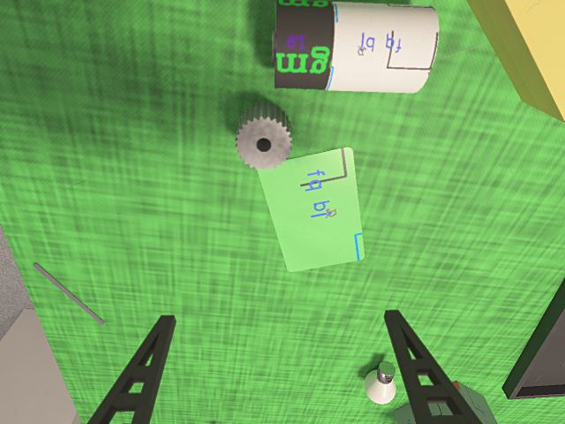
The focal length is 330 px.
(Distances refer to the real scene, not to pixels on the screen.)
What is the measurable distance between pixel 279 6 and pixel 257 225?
124 millimetres

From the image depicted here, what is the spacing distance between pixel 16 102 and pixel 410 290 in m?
0.27

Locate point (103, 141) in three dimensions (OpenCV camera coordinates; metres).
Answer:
(-0.095, -0.037, 0.178)

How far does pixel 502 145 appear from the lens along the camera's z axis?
0.604 ft

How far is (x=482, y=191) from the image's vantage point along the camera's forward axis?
0.20m

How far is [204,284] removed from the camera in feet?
0.80

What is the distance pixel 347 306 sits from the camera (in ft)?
0.85

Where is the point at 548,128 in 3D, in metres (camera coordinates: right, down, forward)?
(0.142, -0.045, 0.179)

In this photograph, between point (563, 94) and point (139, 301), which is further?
point (139, 301)

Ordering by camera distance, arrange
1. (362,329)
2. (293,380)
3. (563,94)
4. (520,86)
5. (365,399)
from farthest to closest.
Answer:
1. (365,399)
2. (293,380)
3. (362,329)
4. (520,86)
5. (563,94)

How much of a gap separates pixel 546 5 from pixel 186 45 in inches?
5.59

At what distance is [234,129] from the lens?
6.93 inches

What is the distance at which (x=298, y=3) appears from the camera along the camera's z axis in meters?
0.12

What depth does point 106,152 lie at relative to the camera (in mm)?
182

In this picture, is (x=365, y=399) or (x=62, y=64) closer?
(x=62, y=64)

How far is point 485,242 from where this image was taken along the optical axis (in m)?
0.23

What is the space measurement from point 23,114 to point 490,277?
309 millimetres

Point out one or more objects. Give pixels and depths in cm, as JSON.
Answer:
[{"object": "card", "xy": [315, 208], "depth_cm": 20.5}, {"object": "gear", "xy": [264, 128], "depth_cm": 15.3}, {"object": "battery", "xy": [353, 46], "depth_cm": 12.4}, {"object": "bulb", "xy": [380, 383], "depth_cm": 28.9}]
